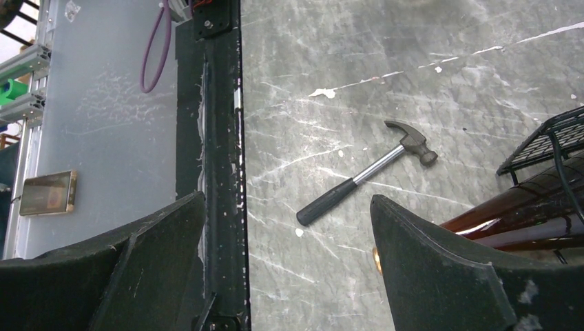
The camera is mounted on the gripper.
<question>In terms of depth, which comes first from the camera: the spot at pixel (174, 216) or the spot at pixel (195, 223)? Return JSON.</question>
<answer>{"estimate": "spot at pixel (174, 216)"}</answer>
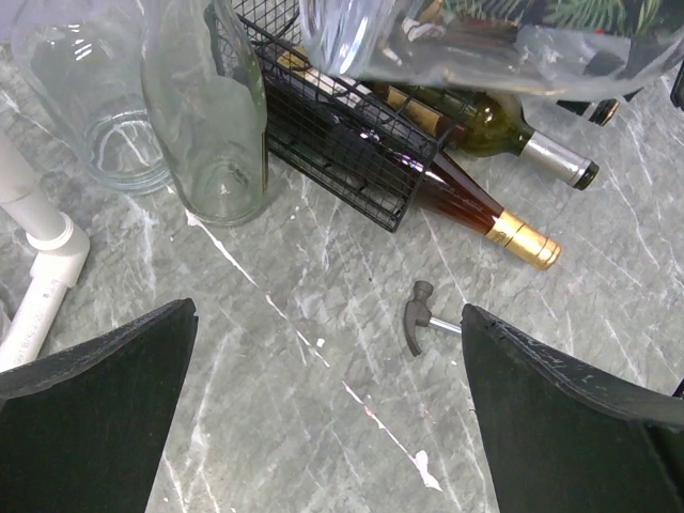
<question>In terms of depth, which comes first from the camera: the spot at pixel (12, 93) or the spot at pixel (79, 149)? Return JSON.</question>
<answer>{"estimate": "spot at pixel (79, 149)"}</answer>
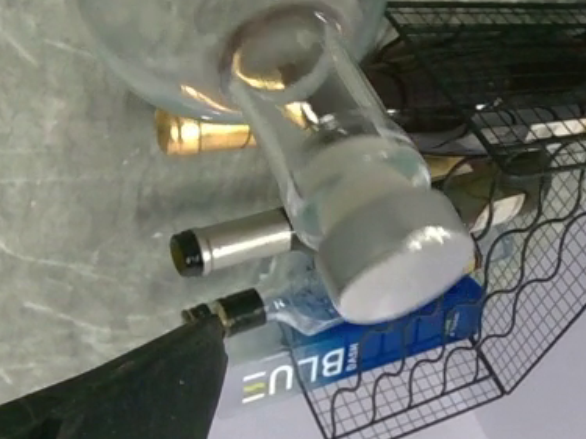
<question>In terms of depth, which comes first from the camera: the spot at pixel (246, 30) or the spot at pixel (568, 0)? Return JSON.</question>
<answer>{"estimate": "spot at pixel (246, 30)"}</answer>
